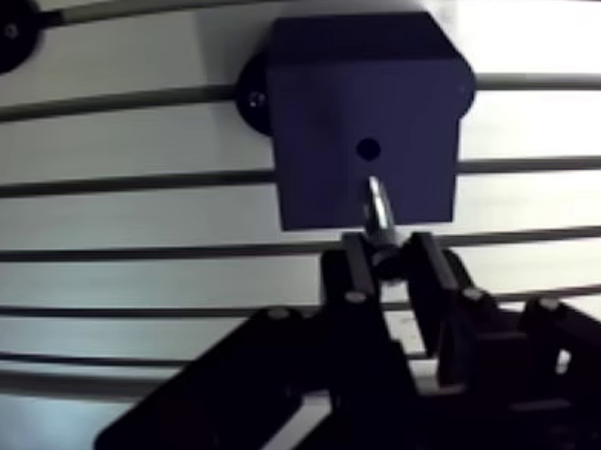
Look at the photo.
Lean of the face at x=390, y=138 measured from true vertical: 89°
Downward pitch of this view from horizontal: 55°
